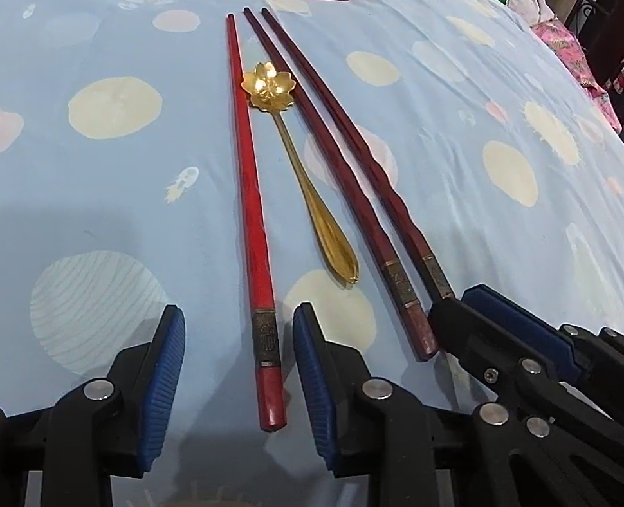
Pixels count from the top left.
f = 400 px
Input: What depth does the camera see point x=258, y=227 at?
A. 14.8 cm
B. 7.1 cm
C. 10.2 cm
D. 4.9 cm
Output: A
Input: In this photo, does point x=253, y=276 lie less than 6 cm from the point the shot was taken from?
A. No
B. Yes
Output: A
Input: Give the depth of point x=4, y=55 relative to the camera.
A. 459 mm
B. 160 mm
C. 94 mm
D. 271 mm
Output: B
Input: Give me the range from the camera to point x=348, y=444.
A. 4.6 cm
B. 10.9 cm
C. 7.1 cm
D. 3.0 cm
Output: C
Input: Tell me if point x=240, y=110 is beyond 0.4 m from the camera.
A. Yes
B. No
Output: B
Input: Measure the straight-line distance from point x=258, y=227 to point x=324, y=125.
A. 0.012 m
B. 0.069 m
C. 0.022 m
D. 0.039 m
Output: B
